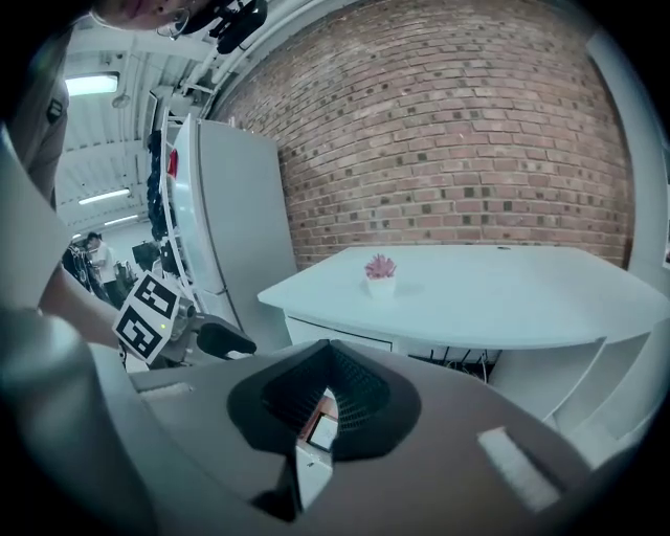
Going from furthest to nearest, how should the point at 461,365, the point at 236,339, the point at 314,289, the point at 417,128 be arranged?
1. the point at 461,365
2. the point at 417,128
3. the point at 314,289
4. the point at 236,339

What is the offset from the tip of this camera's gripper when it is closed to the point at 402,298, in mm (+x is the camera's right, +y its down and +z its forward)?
(133, 7, 168)

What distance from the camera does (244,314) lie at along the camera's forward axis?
735mm

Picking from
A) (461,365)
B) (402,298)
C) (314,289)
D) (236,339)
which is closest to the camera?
(236,339)

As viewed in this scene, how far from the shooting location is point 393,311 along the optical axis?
24.3 cm

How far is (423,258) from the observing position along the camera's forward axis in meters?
0.499

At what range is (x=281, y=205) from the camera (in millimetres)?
918

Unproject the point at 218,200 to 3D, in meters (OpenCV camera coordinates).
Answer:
(-0.515, -0.294, 0.580)

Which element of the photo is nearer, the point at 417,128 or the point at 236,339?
the point at 236,339

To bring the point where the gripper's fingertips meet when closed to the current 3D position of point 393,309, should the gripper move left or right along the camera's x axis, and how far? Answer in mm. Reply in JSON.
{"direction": "right", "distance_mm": 105}

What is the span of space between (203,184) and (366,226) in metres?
0.786

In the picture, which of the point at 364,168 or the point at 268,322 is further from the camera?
the point at 268,322

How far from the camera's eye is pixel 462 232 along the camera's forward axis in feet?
1.877

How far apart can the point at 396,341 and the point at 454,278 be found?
0.652 feet

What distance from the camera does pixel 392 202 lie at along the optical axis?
69.2 centimetres

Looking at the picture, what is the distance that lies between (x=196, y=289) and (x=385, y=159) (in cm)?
136.3

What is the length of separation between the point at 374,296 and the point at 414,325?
0.335 feet

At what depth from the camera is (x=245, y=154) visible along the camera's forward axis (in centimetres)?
65.6

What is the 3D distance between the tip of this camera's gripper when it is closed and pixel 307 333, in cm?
33.8

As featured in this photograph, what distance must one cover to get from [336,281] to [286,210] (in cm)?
83.1

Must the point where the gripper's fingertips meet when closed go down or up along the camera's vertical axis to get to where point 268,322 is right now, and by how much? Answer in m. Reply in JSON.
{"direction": "down", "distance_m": 0.282}

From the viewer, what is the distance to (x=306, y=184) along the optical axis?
0.892 meters

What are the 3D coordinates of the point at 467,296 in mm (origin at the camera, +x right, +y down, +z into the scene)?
(241, 55, 234)

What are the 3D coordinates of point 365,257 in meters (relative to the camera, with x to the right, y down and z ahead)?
(0.126, -0.038, 0.617)

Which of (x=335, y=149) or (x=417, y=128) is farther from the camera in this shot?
(x=335, y=149)

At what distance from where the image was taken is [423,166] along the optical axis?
0.568 metres

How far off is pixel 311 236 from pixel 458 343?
3.070ft
